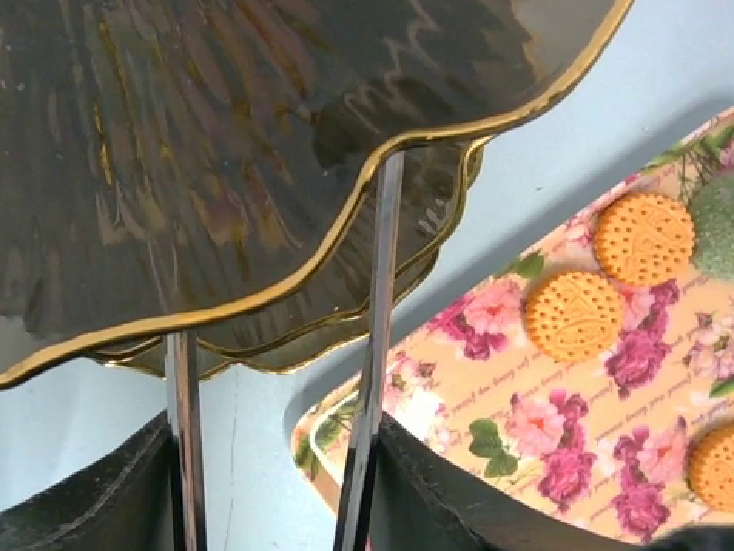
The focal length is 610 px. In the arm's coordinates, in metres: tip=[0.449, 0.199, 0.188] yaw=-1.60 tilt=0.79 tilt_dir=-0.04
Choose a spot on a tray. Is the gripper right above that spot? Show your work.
Tray: pixel (585, 440)
Going straight down, the gripper lands at: (273, 360)
Error right in the image ≈ 0.168 m
Error up in the image ≈ -0.048 m
Image right, in the arm's axes = (cos(yaw), sin(yaw)) = (cos(-1.60), sin(-1.60)) = (-0.029, -1.000)
Image up, in the arm's axes = (-sin(yaw), cos(yaw)) = (1.000, -0.029)
Move = error right × image right + error up × image up = 0.168 × (-0.029, -1.000) + (-0.048) × (1.000, -0.029) = (-0.053, -0.167) m
New position = tip + move = (0.449, 0.199) + (-0.053, -0.167) = (0.396, 0.032) m
Length of the move = √((-0.053)² + (-0.167)²) = 0.175 m
Lined up (within 0.02 m)? 0.175 ≥ 0.02, so no
